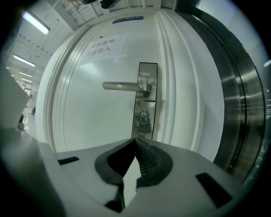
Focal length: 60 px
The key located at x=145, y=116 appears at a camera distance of 193 mm.
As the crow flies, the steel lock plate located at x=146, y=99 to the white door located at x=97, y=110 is 186 mm.
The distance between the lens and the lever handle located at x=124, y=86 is 151 mm.
